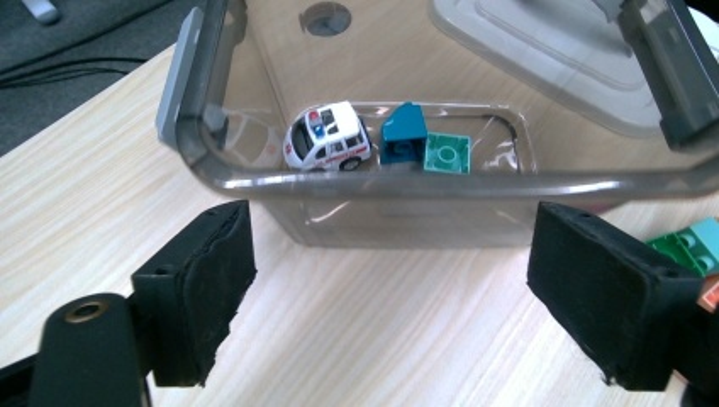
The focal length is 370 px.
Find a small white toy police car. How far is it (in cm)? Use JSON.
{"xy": [326, 139], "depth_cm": 25.3}
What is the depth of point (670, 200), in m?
0.143
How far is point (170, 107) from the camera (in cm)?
17.5
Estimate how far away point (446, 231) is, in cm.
24.7
